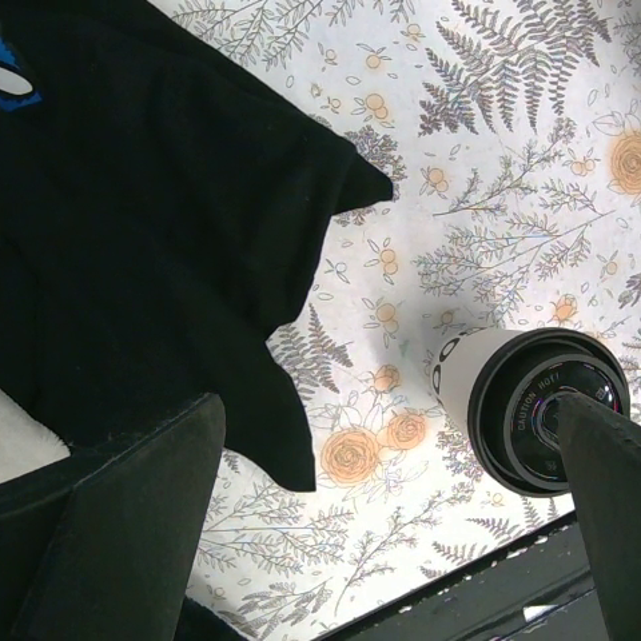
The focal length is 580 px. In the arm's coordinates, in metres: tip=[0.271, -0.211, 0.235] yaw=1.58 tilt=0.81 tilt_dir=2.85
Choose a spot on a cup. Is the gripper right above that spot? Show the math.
Cup: at (506, 373)
Where the gripper would land: (299, 322)
Offset right in the image: about 0.089 m
Offset up in the image: about -0.018 m
Image right, in the arm's axes = (cos(yaw), sin(yaw)) = (cos(1.58), sin(1.58)) = (-0.009, 1.000)
Image up, in the arm's axes = (-sin(yaw), cos(yaw)) = (-1.000, -0.009)
Move = offset right * image right + offset up * image up = 0.089 * (-0.009, 1.000) + (-0.018) * (-1.000, -0.009) = (0.017, 0.089) m
Goal = tip + move = (0.271, -0.211) + (0.017, 0.089) = (0.288, -0.122) m
Distance to move = sqrt(0.017^2 + 0.089^2) = 0.091 m
Lined up (within 0.02 m)? 0.091 >= 0.02, so no
